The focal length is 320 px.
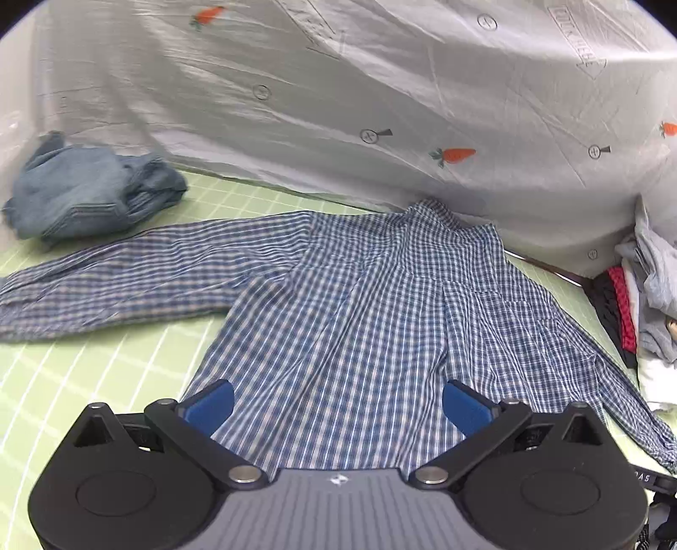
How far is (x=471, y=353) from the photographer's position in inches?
13.79

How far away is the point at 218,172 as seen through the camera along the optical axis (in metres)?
0.511

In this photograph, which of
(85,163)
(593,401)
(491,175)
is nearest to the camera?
(85,163)

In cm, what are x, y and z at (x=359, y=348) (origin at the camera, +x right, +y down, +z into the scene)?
(2.0, 4.3, 30.9)

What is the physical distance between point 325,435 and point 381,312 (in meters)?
0.155

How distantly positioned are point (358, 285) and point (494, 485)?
0.306 metres

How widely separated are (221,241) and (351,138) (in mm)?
272

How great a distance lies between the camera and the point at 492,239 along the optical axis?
1.615 feet

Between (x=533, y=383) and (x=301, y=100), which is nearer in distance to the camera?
(x=533, y=383)

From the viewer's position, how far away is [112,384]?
22.2 cm

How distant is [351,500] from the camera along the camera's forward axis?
0.053 meters

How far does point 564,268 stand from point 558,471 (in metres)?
0.726

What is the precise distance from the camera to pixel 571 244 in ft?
1.762

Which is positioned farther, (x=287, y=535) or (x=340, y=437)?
(x=340, y=437)

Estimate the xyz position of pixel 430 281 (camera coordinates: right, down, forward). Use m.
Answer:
(0.126, -0.031, 0.423)

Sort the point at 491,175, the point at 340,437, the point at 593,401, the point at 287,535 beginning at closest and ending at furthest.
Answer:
the point at 287,535, the point at 340,437, the point at 593,401, the point at 491,175

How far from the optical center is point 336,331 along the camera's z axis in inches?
11.98

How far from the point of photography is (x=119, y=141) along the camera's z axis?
19.19 inches

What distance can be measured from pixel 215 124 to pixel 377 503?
1.953 feet

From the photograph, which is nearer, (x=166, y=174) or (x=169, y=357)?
(x=169, y=357)

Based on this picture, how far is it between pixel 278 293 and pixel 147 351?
14.5cm

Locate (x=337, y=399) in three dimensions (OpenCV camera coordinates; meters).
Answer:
(-0.001, 0.082, 0.269)

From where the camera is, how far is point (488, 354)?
0.362 meters
